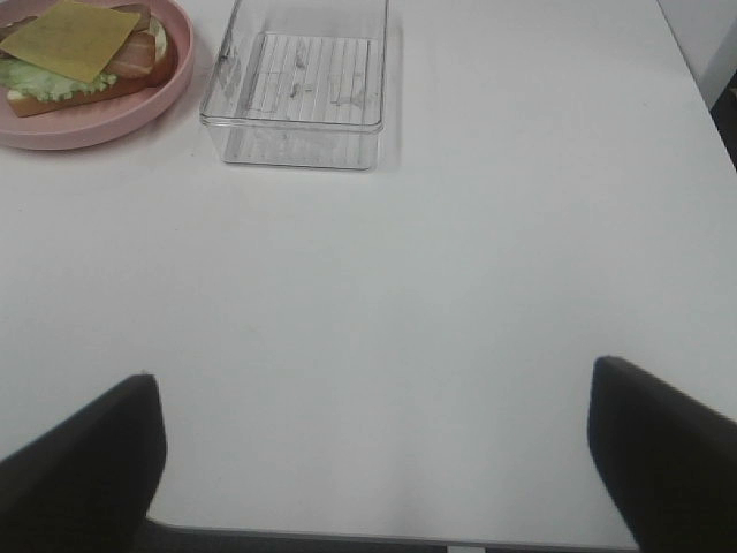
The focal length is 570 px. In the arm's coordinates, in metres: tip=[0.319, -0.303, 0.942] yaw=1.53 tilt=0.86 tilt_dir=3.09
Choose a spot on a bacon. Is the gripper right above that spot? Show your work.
Bacon: at (131, 62)
Going straight down, the gripper lands at: (350, 507)
Offset right in the image ≈ -0.184 m
Offset up in the image ≈ 0.338 m
Image right, in the arm's axes = (cos(yaw), sin(yaw)) = (cos(1.53), sin(1.53)) = (0.041, 0.999)
Image up, in the arm's axes = (-sin(yaw), cos(yaw)) = (-0.999, 0.041)
Move = offset right × image right + offset up × image up = -0.184 × (0.041, 0.999) + 0.338 × (-0.999, 0.041) = (-0.345, -0.170) m
Target = tip + move = (0.319, -0.303) + (-0.345, -0.170) = (-0.026, -0.473) m
Length of the move = √((-0.345)² + (-0.170)²) = 0.385 m
Lined up (within 0.02 m)? 0.385 ≥ 0.02, so no
